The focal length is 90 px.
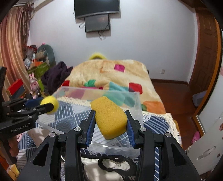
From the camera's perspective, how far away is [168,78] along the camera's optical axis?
1.507m

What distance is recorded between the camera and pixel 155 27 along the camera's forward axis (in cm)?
96.1

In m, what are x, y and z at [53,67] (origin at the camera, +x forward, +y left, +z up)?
(0.711, 0.556, 0.255)

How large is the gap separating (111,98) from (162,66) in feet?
5.252

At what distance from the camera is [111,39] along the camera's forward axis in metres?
1.199

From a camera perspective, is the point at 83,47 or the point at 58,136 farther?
the point at 83,47

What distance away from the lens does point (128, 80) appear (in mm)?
558

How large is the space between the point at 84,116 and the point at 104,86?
0.935ft

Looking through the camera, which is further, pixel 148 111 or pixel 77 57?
pixel 77 57

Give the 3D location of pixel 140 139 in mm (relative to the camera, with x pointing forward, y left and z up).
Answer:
(65, -28, -42)

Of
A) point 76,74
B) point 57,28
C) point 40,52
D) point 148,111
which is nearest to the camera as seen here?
point 148,111

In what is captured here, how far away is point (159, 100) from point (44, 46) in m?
1.949

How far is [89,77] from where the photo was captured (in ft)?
2.028

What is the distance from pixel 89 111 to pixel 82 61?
1.408 meters

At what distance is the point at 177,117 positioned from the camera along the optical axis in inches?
33.82

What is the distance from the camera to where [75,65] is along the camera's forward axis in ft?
4.936

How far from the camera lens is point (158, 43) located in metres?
1.126

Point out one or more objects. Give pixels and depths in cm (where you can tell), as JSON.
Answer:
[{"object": "white cloth", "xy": [96, 171]}, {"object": "sponge", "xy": [110, 118], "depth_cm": 10.0}]
